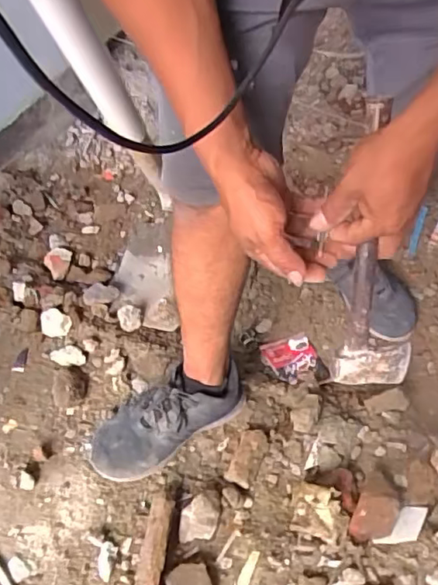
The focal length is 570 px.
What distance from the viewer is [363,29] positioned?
0.605 m

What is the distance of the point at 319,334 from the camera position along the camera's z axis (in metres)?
1.041

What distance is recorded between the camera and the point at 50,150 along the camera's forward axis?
1264mm

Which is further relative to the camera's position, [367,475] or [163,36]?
[367,475]

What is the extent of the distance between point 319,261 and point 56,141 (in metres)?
0.889

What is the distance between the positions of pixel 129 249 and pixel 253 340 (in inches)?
12.14

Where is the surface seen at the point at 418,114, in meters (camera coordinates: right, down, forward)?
(0.152, -0.135, 0.439)

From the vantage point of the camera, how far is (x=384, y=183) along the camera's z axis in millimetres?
461

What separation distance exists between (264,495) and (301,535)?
0.265ft

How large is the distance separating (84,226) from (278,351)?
473mm

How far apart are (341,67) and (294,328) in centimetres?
76.5

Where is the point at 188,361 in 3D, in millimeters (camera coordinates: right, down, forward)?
(-43, 98, 814)

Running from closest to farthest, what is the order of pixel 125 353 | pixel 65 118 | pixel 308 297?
pixel 125 353, pixel 308 297, pixel 65 118

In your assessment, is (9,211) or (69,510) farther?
(9,211)

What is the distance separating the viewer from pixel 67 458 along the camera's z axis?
85.9cm

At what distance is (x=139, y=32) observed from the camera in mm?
474

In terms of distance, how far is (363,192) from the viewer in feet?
1.545

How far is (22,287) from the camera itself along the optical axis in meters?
1.008

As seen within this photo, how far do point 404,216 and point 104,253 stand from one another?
2.530 feet

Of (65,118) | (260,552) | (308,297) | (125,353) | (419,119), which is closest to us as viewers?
(419,119)

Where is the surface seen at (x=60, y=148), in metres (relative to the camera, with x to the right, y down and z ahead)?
(-0.346, -0.314, 1.277)

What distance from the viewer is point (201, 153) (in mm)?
502
